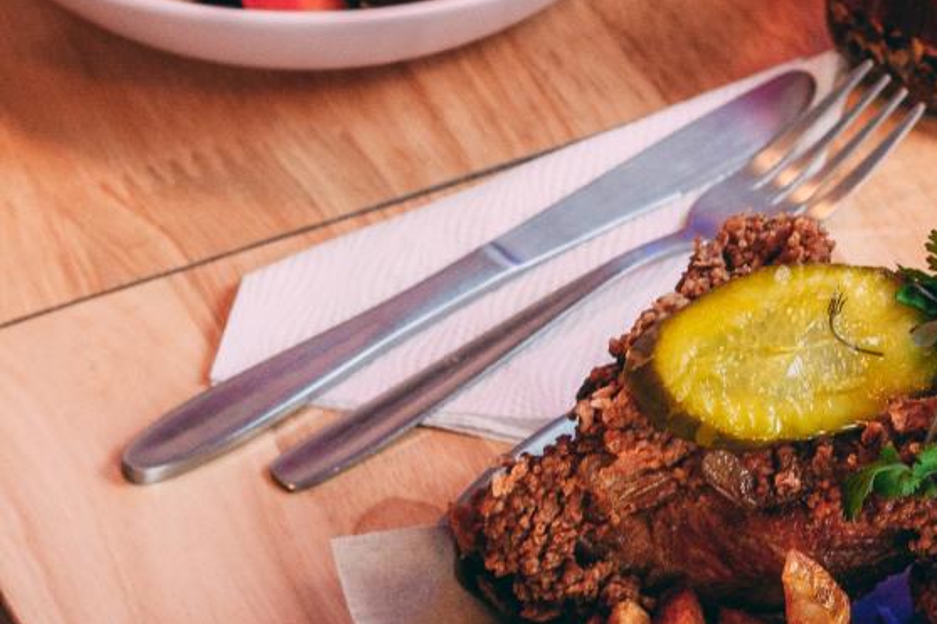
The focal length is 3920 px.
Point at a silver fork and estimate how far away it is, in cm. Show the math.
Pixel: (749, 189)
Endpoints: (280, 478), (909, 101)
Span in the image = √((909 − 280)² + (478 − 101)²) = 733 px
True span ≈ 18.4 cm
Distance = focal length × true span / span in the image = 3920 × 18.4 / 733 = 98.4 cm
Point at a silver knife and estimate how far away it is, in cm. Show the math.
Pixel: (468, 278)
Endpoints: (125, 471), (811, 84)
Span in the image = √((811 − 125)² + (471 − 84)²) = 788 px
True span ≈ 19.1 cm
Distance = focal length × true span / span in the image = 3920 × 19.1 / 788 = 95.0 cm
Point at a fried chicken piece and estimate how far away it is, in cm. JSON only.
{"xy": [794, 486], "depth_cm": 83.1}
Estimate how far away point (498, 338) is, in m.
0.935
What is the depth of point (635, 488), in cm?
83.9
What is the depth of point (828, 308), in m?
0.846
